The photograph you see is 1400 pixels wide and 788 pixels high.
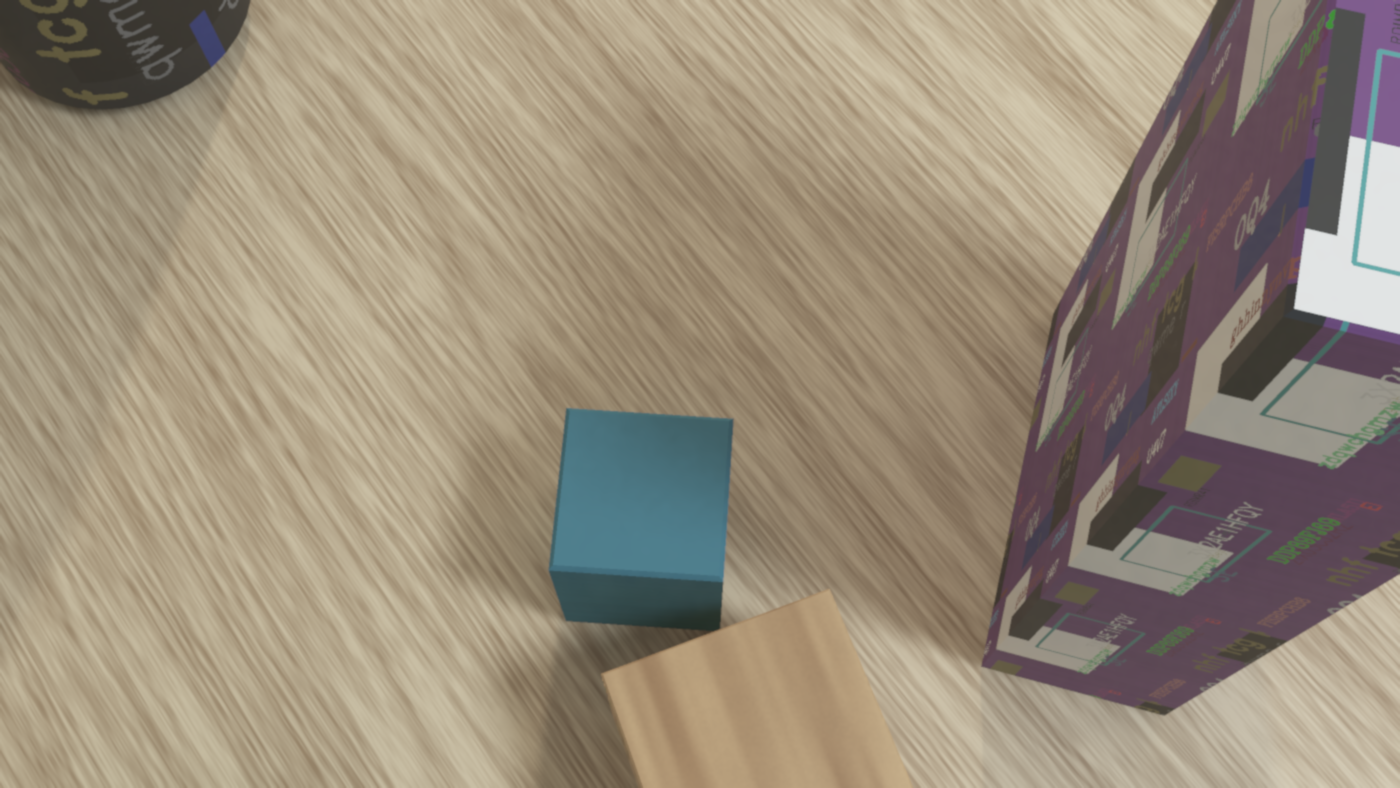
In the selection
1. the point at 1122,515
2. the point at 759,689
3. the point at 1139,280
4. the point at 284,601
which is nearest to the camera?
the point at 1122,515

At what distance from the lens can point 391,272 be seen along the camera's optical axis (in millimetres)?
359

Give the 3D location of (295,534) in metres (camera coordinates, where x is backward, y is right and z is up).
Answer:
(-0.335, -0.091, -0.032)

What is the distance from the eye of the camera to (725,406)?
34.7cm

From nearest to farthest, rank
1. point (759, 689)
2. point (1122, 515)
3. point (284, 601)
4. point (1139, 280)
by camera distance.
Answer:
point (1122, 515)
point (1139, 280)
point (759, 689)
point (284, 601)

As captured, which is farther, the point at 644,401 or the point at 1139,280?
the point at 644,401

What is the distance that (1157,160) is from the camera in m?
0.262

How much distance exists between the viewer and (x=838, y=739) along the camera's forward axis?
0.273 meters

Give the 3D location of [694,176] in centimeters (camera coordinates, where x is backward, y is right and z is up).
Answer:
(-37.0, -0.1, 5.4)

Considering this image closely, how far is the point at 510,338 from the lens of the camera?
0.353 meters

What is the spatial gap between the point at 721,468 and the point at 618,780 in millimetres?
73

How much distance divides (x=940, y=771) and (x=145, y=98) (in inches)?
9.75

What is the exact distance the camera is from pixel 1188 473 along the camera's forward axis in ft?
0.658

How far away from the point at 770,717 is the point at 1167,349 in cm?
10.5

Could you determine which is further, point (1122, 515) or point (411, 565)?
point (411, 565)

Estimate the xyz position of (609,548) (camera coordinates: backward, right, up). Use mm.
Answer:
(-288, -17, -30)

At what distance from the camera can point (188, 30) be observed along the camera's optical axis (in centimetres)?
35.9

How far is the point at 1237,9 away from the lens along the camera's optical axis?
0.736 feet

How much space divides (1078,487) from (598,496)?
0.092 metres

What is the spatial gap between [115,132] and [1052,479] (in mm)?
245

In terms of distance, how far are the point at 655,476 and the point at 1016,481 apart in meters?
0.093

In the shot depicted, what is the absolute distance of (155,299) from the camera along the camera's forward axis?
14.04 inches
